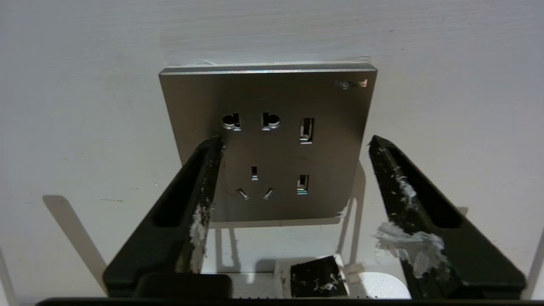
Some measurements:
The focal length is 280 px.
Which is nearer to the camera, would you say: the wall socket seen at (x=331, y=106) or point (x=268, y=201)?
The wall socket seen at (x=331, y=106).
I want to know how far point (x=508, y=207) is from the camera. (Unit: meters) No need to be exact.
0.16 m.
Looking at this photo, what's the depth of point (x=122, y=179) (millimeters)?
153 mm.
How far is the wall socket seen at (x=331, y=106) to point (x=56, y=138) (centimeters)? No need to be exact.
13 cm.
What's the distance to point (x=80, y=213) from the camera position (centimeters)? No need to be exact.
17 cm.
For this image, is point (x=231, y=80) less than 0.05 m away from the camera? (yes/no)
No.
